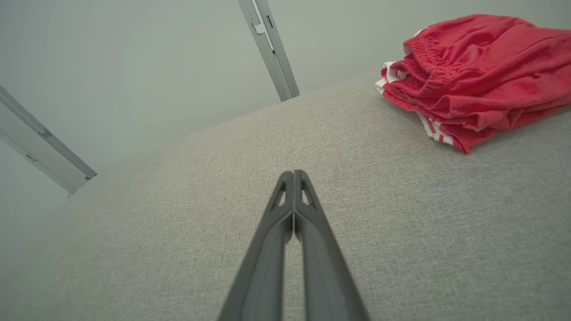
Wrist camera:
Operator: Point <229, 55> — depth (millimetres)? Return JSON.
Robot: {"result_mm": 614}
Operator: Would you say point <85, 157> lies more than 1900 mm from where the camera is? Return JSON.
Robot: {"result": false}
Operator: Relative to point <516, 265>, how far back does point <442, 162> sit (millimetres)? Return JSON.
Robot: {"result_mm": 70}
